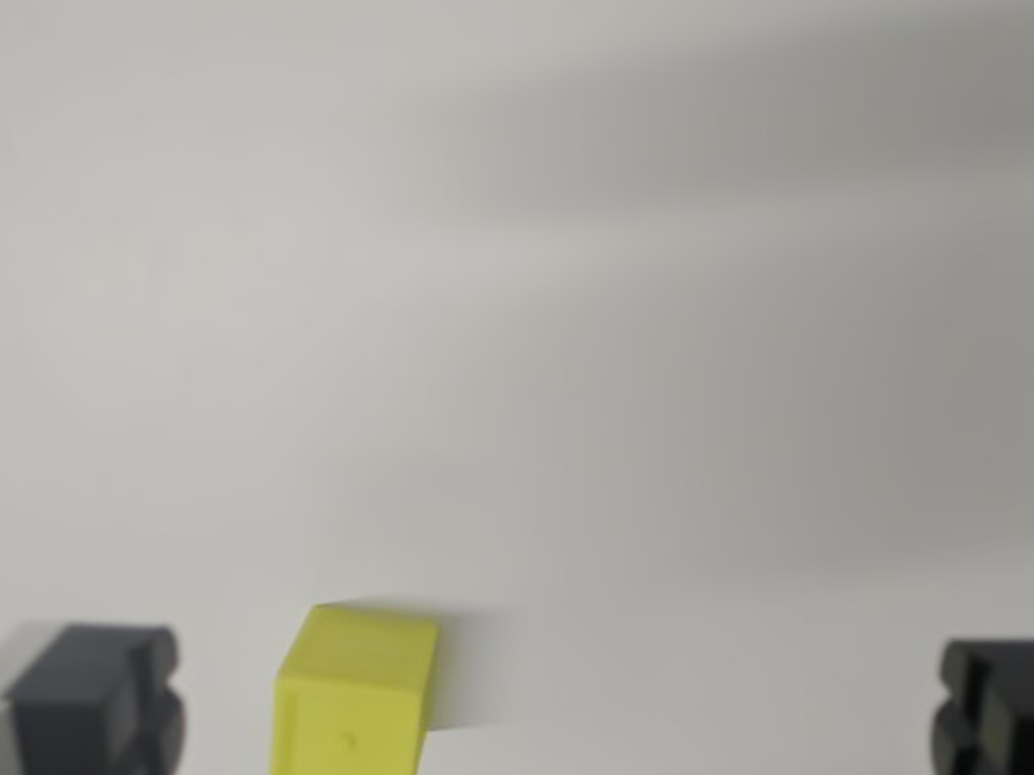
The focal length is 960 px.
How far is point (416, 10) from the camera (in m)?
0.346
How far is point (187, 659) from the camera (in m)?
0.409
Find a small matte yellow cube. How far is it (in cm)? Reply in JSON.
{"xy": [351, 694], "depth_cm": 35.3}
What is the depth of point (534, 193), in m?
0.361
